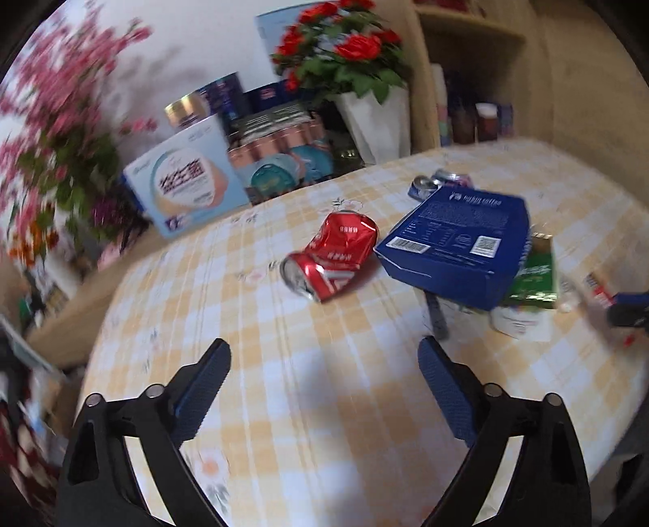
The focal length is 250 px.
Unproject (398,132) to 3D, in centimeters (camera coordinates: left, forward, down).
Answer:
(-16.7, 47.4, -30.2)

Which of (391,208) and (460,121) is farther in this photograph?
(460,121)

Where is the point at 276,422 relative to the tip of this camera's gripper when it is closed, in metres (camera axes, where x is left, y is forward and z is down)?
(0.037, 0.041, 0.088)

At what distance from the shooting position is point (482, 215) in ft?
0.698

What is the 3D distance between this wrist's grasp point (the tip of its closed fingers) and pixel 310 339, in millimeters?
99

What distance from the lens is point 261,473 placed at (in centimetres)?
14.0

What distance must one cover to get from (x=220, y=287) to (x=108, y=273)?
0.614m

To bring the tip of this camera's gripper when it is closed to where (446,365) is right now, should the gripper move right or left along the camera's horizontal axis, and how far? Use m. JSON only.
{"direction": "right", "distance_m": 0.048}

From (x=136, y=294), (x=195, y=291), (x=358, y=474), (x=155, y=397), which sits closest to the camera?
(x=155, y=397)

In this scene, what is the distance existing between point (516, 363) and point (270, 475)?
214 mm

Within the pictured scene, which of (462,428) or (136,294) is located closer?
(462,428)

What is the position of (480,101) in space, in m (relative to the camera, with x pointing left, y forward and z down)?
(-0.539, 0.579, -0.576)

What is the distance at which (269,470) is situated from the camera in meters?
0.141

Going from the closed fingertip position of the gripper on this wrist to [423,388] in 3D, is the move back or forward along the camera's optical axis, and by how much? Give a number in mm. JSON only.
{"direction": "forward", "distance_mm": 34}

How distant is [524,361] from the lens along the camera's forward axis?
0.477 ft

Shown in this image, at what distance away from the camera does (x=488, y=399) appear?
6.0 centimetres

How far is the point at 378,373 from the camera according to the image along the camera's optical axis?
184 millimetres

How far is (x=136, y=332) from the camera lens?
0.293 meters

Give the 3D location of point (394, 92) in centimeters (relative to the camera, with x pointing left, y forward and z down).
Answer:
(-14.4, 39.8, -35.9)

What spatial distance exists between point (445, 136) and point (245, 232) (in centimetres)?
52.1

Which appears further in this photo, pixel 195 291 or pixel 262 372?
pixel 195 291

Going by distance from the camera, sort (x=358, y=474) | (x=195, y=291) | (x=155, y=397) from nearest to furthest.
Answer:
1. (x=155, y=397)
2. (x=358, y=474)
3. (x=195, y=291)

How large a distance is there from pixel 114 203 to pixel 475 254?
96.0 cm

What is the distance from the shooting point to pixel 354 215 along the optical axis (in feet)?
0.831

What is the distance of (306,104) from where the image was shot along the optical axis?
530 mm

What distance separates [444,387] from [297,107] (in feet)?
2.125

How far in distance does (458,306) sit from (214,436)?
25.1 centimetres
